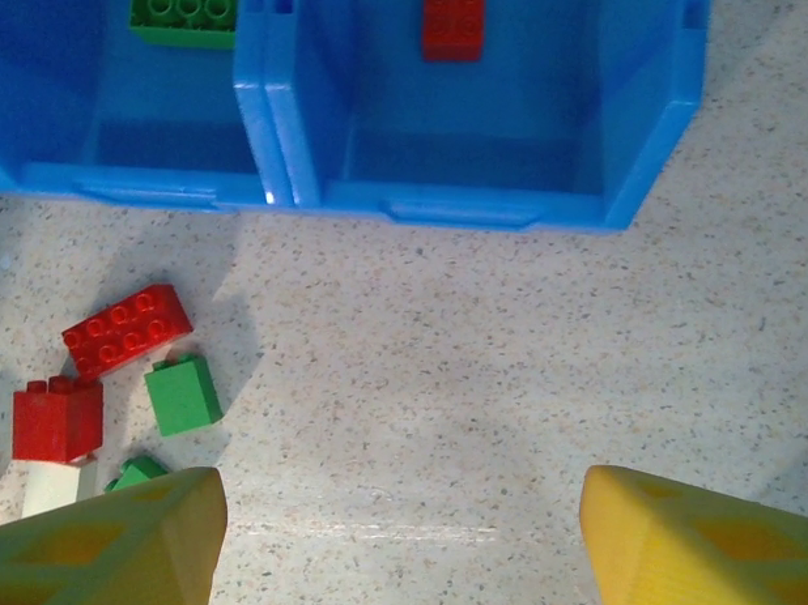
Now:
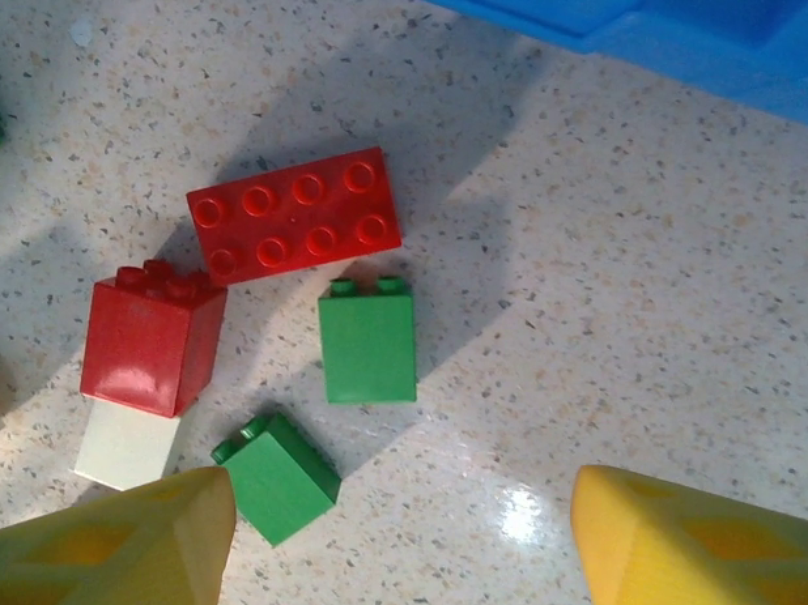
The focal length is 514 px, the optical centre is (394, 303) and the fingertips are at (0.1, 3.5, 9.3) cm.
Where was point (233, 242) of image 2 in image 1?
[86, 352]
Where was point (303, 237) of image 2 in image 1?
[122, 341]
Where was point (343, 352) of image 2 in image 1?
[162, 404]
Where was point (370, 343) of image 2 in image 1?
[177, 394]
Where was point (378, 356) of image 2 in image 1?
[183, 401]
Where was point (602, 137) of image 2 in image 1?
[285, 248]
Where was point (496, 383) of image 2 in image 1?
[269, 405]
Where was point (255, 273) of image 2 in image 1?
[103, 368]
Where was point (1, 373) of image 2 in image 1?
out of view
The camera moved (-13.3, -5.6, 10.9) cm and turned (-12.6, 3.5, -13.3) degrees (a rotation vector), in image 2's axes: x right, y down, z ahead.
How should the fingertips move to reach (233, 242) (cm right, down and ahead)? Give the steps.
In image 1: (86, 352)
Lens distortion: small
Corrected for the turn = (86, 352) rotated by (12.6, -3.5, 13.3) degrees = (46, 158)
Parallax in x = 46 - 233 = -187 px
Pixels from centre = 46 - 394 = -348 px
Depth = (focal length × move right - pixels from centre × move ahead) / parallax = (514 × (-13.3) - (-348) × 10.9) / (-187) = (-6836.2 - (-3793.2)) / (-187) = -3043 / (-187) = 16.3 cm
Right of the camera = (x - centre x) × depth / focal length = (233 - 394) × 16.3 / 514 = -5.1 cm
Down from the camera = (y - centre y) × depth / focal length = (242 - 303) × 16.3 / 514 = -1.9 cm
Offset = (right, down, depth) - fingertips = (-5.1, -1.9, 16.3) - (0.1, 3.5, 9.3) = (-5.2, -5.4, 7.0) cm
If I closed now, would that point be between the fingertips? no
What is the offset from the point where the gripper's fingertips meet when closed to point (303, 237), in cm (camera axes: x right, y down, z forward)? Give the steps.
In image 1: (122, 341)
Lens distortion: small
Corrected for the turn = (122, 341) rotated by (12.6, -3.5, 13.3) degrees = (86, 156)
Parallax in x = 86 - 303 = -217 px
Pixels from centre = 86 - 394 = -308 px
Depth = (focal length × move right - pixels from centre × move ahead) / parallax = (514 × (-13.3) - (-308) × 10.9) / (-217) = (-6836.2 - (-3357.2)) / (-217) = -3479 / (-217) = 16.0 cm
Right of the camera = (x - centre x) × depth / focal length = (303 - 394) × 16.0 / 514 = -2.8 cm
Down from the camera = (y - centre y) × depth / focal length = (237 - 303) × 16.0 / 514 = -2.1 cm
Offset = (right, down, depth) - fingertips = (-2.8, -2.1, 16.0) - (0.1, 3.5, 9.3) = (-2.9, -5.6, 6.7) cm
If I closed now, would that point be between the fingertips? no
